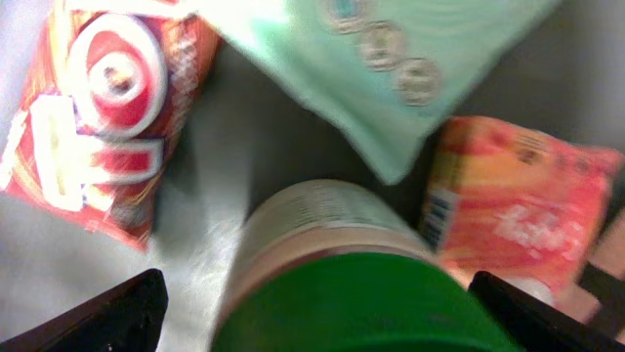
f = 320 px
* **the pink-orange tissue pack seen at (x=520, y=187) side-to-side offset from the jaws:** right by 6.7 centimeters
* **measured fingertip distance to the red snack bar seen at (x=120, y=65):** 8.4 centimeters
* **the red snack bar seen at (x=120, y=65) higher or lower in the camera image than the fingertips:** higher
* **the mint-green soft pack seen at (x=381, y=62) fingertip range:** 7.1 centimeters
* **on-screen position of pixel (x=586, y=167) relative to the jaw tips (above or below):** above
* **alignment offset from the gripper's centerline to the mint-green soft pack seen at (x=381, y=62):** right by 2.1 centimeters, then up by 6.1 centimeters
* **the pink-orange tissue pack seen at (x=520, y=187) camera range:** 10.1 centimeters
